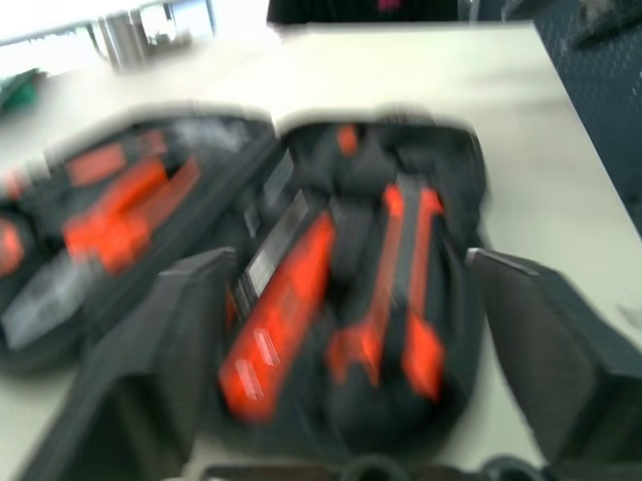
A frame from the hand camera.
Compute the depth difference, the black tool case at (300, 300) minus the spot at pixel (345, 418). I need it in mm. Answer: The range offset of the black tool case at (300, 300) beyond the spot at pixel (345, 418) is 38 mm.
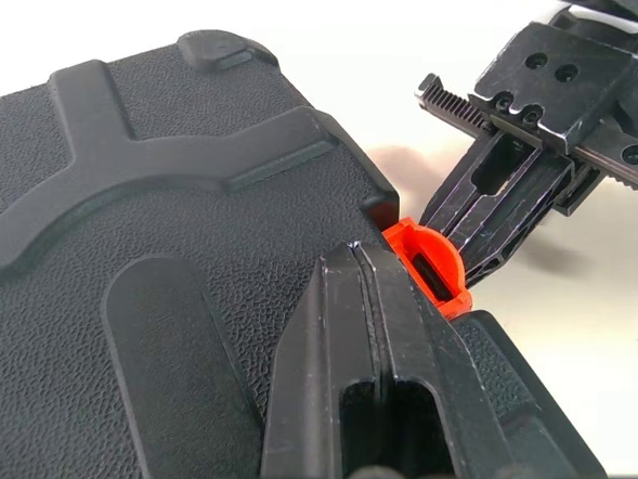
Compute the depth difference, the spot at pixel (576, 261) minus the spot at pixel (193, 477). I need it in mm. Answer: The range offset of the spot at pixel (576, 261) beyond the spot at pixel (193, 477) is 79 mm.
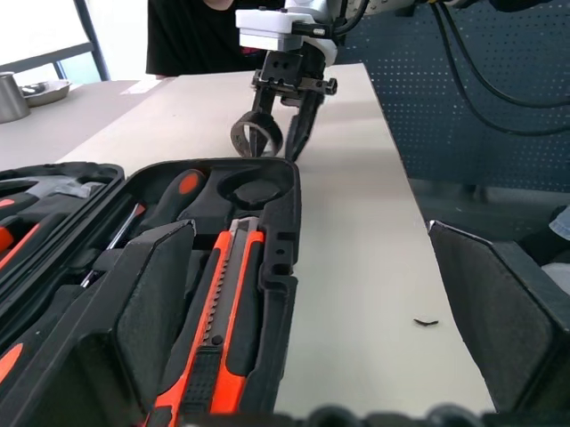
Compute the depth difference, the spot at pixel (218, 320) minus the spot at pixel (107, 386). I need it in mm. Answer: The range offset of the spot at pixel (218, 320) beyond the spot at pixel (107, 386) is 107 mm.
